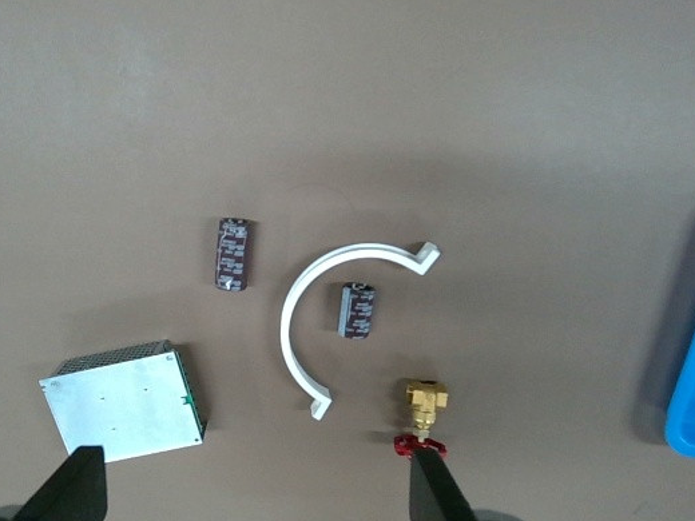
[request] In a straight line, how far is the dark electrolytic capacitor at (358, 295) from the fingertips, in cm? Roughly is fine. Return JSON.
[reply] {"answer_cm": 31}
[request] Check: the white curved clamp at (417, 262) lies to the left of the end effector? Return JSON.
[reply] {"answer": false}
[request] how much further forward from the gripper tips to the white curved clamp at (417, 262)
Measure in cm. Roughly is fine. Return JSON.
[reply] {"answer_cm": 30}
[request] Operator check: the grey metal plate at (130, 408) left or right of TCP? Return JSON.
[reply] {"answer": "left"}
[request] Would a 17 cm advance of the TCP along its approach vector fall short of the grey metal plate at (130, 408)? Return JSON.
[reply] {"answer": true}
